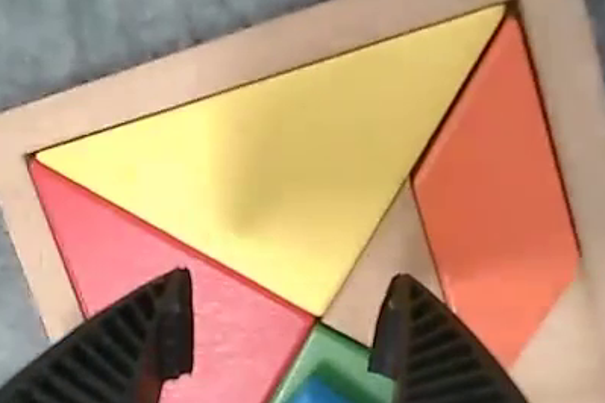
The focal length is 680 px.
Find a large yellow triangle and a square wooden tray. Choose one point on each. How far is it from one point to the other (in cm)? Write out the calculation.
Large yellow triangle: pixel (275, 173), depth ≈ 13.4 cm
Square wooden tray: pixel (599, 381), depth ≈ 13.7 cm
Offset across the image ≈ 7.7 cm
Depth offset = 13.7 - 13.4 = 0.3 cm
Distance = √(offset across the image² + depth offset²) = √(7.7² + 0.3²) = 7.7 cm
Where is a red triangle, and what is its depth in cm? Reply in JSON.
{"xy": [249, 332], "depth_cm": 14.2}
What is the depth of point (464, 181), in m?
0.128
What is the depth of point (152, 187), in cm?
14.0
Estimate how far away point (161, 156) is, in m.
0.138
